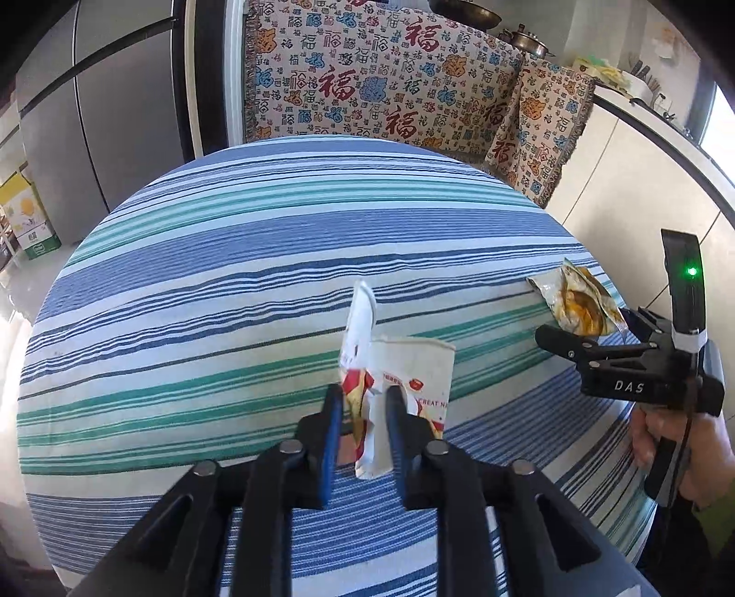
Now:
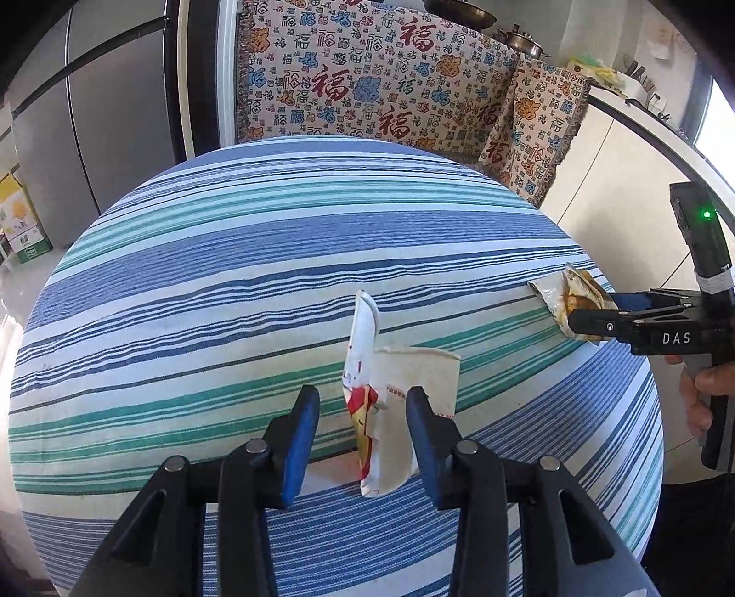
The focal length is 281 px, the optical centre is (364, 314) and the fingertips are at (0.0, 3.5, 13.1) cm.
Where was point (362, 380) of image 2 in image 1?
[358, 367]
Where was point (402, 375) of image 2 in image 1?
[398, 363]
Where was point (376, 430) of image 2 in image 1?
[371, 413]
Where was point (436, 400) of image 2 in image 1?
[430, 388]
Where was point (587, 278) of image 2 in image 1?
[586, 274]
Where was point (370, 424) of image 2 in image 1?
[365, 407]
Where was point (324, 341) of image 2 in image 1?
[325, 330]
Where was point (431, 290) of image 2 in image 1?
[430, 283]
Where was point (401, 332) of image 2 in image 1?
[399, 322]
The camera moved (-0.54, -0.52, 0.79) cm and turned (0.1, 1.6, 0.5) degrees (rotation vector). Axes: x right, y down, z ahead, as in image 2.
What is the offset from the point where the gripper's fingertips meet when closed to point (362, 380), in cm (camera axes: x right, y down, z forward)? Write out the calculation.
In image 1: (358, 367)
Lens distortion: too large to triangulate
Estimated depth ≈ 12.3 cm
Right of the camera = (x − centre x) × depth / focal length = (362 − 364) × 12.3 / 281 = -0.1 cm
Down from the camera = (y − centre y) × depth / focal length = (380 − 314) × 12.3 / 281 = 2.9 cm
From the fingertips = (right, down, depth) − fingertips = (-0.1, 2.9, 12.3) − (0.0, 3.5, 13.1) = (-0.1, -0.6, -0.8) cm
Between the fingers? yes
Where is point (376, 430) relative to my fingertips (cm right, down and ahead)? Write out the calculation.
In image 1: (371, 413)
Lens distortion: too large to triangulate
Estimated depth ≈ 11.6 cm
Right of the camera ≈ 0.5 cm
Down from the camera ≈ 5.1 cm
From the fingertips = (right, down, depth) − fingertips = (0.5, 5.1, 11.6) − (0.0, 3.5, 13.1) = (0.5, 1.6, -1.5) cm
Between the fingers? maybe
